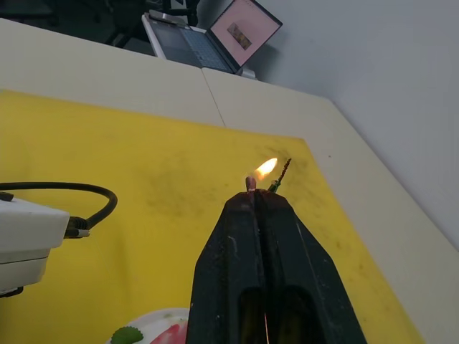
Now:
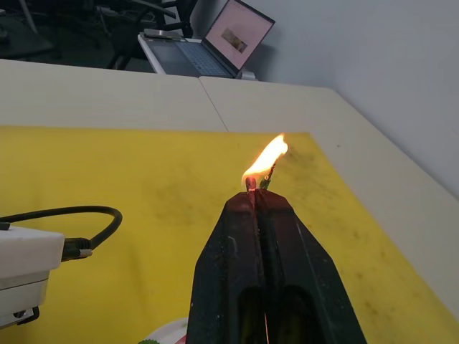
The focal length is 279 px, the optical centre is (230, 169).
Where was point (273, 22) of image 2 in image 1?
[281, 24]
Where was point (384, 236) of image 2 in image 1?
[364, 249]
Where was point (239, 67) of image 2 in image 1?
[241, 64]
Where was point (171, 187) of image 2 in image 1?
[165, 176]
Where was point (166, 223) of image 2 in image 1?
[156, 211]
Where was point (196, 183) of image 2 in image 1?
[189, 174]
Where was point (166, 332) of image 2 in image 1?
[147, 320]
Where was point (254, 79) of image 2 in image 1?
[254, 78]
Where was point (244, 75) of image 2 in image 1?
[244, 72]
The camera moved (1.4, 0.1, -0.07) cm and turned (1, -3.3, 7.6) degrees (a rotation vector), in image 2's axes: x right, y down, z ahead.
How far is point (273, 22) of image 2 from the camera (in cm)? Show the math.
In image 1: (281, 24)
Lens distortion: small
Corrected for the turn = (281, 24) rotated by (-1, 3.3, -7.6) degrees = (278, 22)
Disparity in x = 278 - 273 = 5 px, too small to triangulate
Depth by eye: about 99.7 cm
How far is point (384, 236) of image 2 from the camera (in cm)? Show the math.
In image 1: (364, 249)
Lens distortion: small
Corrected for the turn = (364, 249) rotated by (-1, 3.3, -7.6) degrees = (395, 237)
Disparity in x = 395 - 384 = 11 px
Pixels from centre = 395 - 230 = 165 px
Depth = (focal length * move right - pixels from centre * move ahead) / disparity = (279 * 1.4 - 165 * (-0.07)) / 11 = (390.6 - (-11.55)) / 11 = 402.15 / 11 = 36.6 cm
